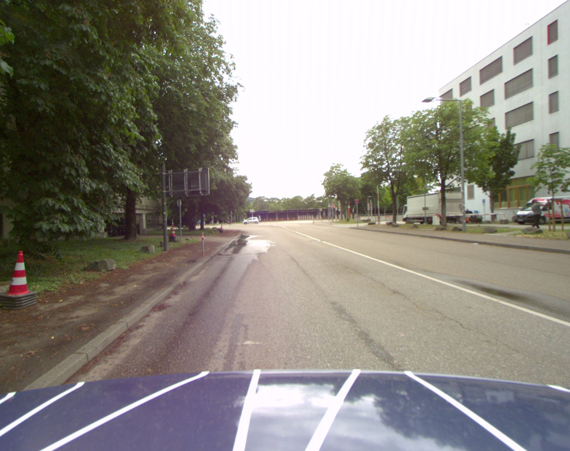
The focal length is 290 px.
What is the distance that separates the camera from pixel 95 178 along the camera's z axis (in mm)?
7619

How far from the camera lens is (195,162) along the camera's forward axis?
62.2 feet

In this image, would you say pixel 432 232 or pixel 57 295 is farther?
pixel 432 232

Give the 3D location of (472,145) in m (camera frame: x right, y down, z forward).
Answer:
(12.59, -5.43, 21.32)

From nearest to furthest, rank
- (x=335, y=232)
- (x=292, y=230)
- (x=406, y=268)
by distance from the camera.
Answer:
(x=406, y=268)
(x=335, y=232)
(x=292, y=230)

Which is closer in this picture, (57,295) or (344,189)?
(57,295)

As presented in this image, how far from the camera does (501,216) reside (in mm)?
38003

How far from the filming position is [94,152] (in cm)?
751

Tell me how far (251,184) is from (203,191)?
820 inches

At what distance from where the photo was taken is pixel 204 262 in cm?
1107

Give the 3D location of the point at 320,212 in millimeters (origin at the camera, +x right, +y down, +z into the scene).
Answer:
(8194, -3306, 72994)

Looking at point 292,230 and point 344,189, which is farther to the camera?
point 344,189

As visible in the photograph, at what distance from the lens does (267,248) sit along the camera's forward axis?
1637cm

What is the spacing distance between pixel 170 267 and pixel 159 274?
1215 mm

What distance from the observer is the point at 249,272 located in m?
9.51

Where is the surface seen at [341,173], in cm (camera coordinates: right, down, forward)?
(946, -919, 5290)

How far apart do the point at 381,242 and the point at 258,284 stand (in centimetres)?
1140

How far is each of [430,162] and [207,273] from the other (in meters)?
19.8

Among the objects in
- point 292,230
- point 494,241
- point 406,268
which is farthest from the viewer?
point 292,230

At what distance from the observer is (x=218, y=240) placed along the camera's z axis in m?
22.8

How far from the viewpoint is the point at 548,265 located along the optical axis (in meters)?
9.22

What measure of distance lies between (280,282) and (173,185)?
29.2 feet

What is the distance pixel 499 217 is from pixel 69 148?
145 ft
